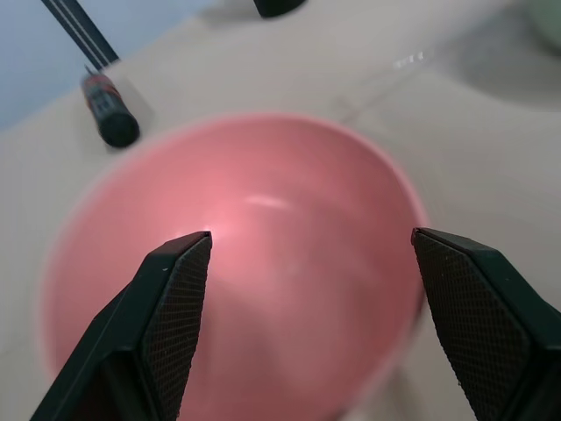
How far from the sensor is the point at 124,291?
0.224ft

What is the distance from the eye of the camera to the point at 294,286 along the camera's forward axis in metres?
0.17

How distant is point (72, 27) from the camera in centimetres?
65.6

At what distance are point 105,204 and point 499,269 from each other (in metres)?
0.17

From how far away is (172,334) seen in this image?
6.8 cm

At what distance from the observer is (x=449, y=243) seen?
8.4 cm

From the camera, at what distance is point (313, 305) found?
6.16 inches

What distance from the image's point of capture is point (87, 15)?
66.5cm

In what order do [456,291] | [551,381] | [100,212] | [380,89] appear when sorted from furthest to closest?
[380,89] → [100,212] → [456,291] → [551,381]

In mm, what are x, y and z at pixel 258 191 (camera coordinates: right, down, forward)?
(-12, -11, 186)

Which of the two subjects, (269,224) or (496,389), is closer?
(496,389)

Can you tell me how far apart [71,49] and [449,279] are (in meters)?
0.83

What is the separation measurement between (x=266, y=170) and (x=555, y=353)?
140 millimetres

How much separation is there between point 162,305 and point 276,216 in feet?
0.40

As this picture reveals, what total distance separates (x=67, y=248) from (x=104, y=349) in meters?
0.13

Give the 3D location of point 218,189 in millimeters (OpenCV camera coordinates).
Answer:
(-33, -13, 187)

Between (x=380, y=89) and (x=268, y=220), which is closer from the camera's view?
(x=268, y=220)

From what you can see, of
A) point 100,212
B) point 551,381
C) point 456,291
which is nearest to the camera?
point 551,381

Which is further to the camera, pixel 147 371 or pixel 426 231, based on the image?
pixel 426 231

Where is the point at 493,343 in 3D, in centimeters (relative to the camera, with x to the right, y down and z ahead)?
(4.0, 2.5, 6.5)

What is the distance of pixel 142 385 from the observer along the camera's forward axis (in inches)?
2.29

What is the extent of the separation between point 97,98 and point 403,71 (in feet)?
0.96

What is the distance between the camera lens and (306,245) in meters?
0.17
